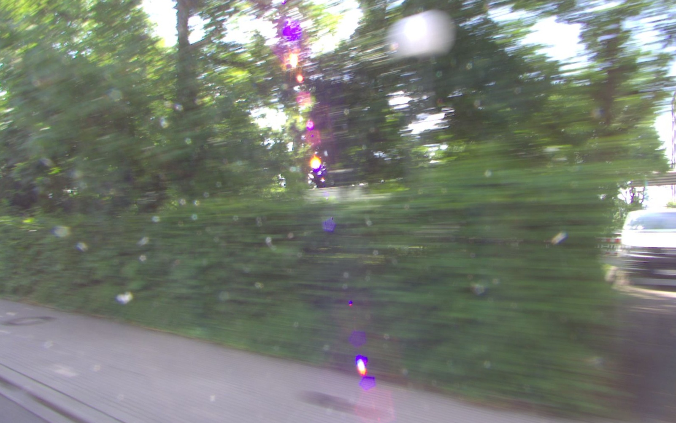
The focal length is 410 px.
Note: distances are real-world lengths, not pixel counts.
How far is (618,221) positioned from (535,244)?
614mm

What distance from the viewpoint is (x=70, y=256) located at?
856 cm

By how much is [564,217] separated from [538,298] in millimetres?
673

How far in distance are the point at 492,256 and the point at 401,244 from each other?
857 mm

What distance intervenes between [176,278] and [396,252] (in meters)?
3.83

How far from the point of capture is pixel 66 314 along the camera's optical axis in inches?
310

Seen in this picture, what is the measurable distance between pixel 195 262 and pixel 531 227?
4.52 metres

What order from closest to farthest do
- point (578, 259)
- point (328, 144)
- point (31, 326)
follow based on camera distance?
1. point (578, 259)
2. point (31, 326)
3. point (328, 144)

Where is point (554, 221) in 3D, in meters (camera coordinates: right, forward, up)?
(1.81, 3.48, -0.08)

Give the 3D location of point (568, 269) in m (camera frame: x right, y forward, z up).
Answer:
(1.86, 3.35, -0.45)

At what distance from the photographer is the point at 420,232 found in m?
4.02

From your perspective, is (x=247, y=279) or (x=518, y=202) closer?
(x=518, y=202)

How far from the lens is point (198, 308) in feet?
20.5

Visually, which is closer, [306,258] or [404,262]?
[404,262]

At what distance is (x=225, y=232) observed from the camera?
5.66 meters

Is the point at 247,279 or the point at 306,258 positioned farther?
the point at 247,279

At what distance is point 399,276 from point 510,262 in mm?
1127

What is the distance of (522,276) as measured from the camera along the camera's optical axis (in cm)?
359

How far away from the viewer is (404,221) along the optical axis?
4.24 meters

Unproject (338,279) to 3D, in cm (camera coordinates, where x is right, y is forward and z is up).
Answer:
(1, 474, -75)

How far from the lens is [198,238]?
6.20m

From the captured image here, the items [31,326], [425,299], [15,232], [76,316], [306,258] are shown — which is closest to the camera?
[425,299]

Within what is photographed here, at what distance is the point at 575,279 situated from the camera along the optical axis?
11.1ft
